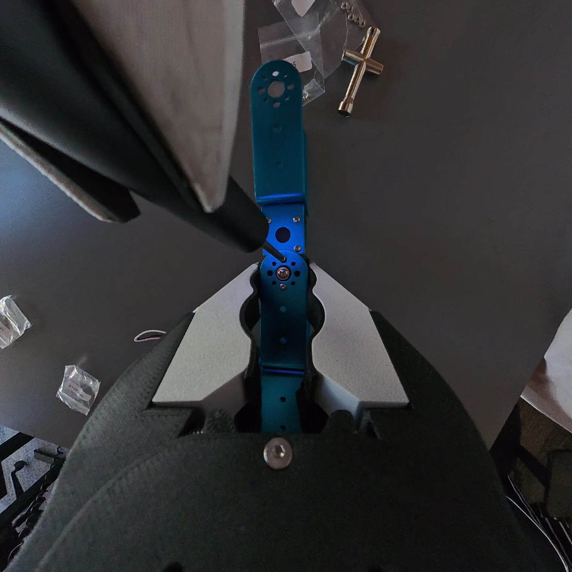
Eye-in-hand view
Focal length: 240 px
The black-handled screwdriver seen at [247, 230] vs the brass-coloured cross-shaped socket wrench seen at [360, 69], which is nearer the lens?
The black-handled screwdriver is nearer the lens.
Point [514, 143] vs point [334, 456], which is nearer the lens?
Point [334, 456] is nearer the lens.
Point [323, 226] vs point [13, 183], which is nearer the lens?
Point [323, 226] is nearer the lens.
Point [16, 467] vs the dark grey table seen at [433, 216], which is nearer the lens?
The dark grey table seen at [433, 216] is nearer the lens.
Point [53, 142] vs point [508, 230], which is nearer the lens?
Point [53, 142] is nearer the lens.
How much distance lies between the brass-coloured cross-shaped socket wrench seen at [360, 69] and the black-handled screwdriver seen at [247, 230], point to point?
Looks like 16 cm.
